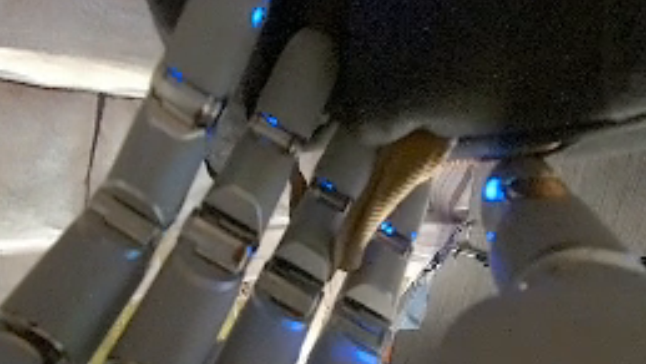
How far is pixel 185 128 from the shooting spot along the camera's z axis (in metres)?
0.103

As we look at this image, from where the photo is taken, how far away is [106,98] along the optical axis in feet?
1.740

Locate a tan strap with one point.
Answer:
(385, 185)

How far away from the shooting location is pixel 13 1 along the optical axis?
1.361 feet

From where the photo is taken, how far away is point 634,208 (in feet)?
5.956

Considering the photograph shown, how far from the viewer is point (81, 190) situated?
54.6cm
